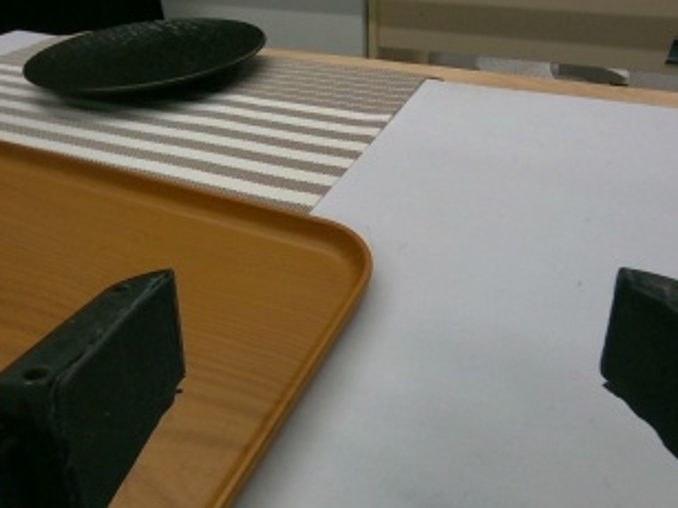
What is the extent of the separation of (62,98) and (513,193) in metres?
0.37

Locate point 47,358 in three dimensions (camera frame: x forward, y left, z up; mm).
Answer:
(63, 38, -14)

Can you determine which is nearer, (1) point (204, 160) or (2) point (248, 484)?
(2) point (248, 484)

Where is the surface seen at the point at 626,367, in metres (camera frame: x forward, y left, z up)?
(0.089, -0.054, -0.022)

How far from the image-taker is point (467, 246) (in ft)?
0.75

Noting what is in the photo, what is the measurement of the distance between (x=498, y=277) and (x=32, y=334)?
196 millimetres

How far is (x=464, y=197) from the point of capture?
262 millimetres

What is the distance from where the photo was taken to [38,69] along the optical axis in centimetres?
41.5

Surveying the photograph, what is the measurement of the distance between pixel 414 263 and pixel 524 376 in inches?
2.83

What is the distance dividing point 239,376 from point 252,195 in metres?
0.13

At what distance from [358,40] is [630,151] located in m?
1.30

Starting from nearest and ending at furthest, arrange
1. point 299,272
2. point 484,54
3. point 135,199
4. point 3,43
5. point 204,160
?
point 299,272 < point 135,199 < point 204,160 < point 3,43 < point 484,54

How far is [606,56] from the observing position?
1.22 metres

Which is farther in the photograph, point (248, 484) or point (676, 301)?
point (248, 484)

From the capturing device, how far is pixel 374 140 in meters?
0.32

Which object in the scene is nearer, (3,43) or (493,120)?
(493,120)

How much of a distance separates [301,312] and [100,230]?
0.406 feet

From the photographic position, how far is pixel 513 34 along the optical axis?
1291 millimetres

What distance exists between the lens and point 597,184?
26.6cm

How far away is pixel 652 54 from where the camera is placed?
1.18 meters

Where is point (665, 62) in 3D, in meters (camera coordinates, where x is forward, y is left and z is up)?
(1.173, -0.818, 0.478)

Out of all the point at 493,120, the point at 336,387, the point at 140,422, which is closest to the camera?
the point at 140,422

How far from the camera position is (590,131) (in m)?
0.32
